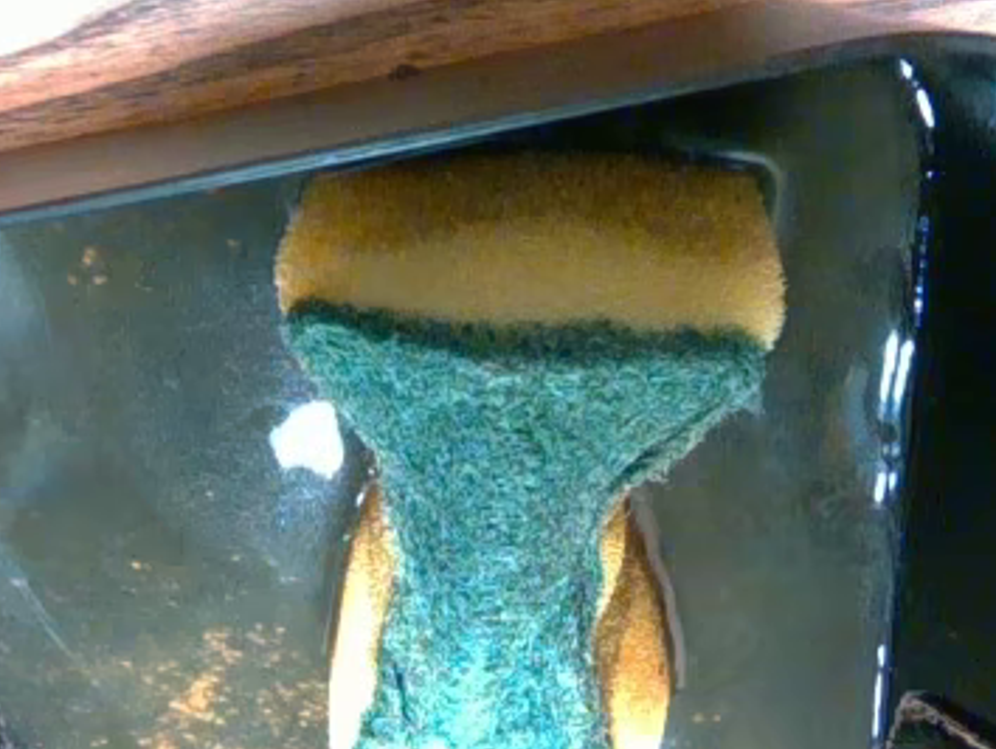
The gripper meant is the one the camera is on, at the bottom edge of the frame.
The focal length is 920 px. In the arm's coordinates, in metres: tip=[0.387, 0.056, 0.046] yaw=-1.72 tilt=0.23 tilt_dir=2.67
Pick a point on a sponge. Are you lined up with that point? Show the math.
Sponge: pixel (535, 294)
Spot straight below the gripper: (468, 436)
Gap right in the picture ~ 0.008 m
Gap up in the picture ~ 0.038 m
Picture right, in the arm's axes = (cos(yaw), sin(yaw)) = (cos(-1.72), sin(-1.72)) = (-0.149, -0.989)
Picture up, in the arm's axes = (-sin(yaw), cos(yaw)) = (0.989, -0.149)
Move = gap right * picture right + gap up * picture up = 0.008 * (-0.149, -0.989) + 0.038 * (0.989, -0.149) = (0.036, -0.014) m
New position = tip + move = (0.387, 0.056) + (0.036, -0.014) = (0.423, 0.042) m
Length of the move = sqrt(0.036**2 + (-0.014)**2) = 0.039 m
Lined up (within 0.02 m)? 0.039 >= 0.02, so no
